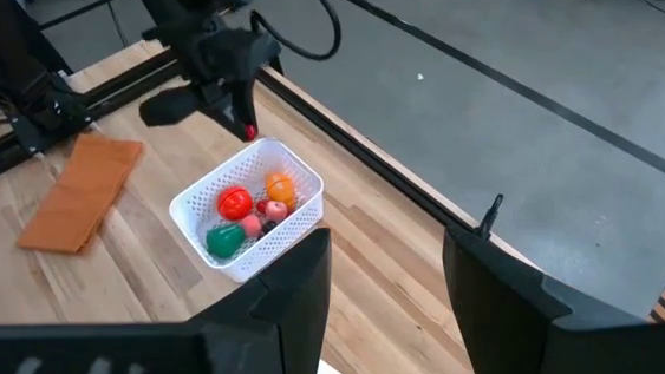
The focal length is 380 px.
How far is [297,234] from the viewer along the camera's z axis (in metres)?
0.596

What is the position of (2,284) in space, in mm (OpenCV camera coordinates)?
(-503, 150, 618)

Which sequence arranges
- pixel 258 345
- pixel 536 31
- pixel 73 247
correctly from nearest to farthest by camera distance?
pixel 258 345, pixel 73 247, pixel 536 31

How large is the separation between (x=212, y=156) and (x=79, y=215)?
0.233 m

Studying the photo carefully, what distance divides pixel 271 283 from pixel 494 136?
192.6cm

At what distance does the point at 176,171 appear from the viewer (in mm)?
710

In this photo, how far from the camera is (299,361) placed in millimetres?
72

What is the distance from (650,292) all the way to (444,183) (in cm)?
85.9

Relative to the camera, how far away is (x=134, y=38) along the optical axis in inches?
96.85

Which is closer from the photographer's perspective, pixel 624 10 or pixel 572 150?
pixel 572 150

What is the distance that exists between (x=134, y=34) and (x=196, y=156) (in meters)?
2.232

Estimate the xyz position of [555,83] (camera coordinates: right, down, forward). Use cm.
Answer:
(120.3, -56.0, 197.3)

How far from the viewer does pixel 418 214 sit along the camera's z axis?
616 millimetres

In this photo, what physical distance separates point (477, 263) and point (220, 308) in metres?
0.052

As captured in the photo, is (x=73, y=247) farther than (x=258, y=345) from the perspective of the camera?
Yes

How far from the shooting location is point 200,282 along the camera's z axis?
1.929ft

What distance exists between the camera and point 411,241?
1.941 feet

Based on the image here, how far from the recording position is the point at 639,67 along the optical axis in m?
1.984

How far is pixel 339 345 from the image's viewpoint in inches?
20.47

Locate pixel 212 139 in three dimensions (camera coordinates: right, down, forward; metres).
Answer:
(-0.229, -0.090, 0.745)

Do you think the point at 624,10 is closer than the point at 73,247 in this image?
No

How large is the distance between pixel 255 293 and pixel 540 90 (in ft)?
7.402

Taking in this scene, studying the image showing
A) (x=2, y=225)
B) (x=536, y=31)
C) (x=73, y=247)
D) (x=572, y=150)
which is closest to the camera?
(x=73, y=247)
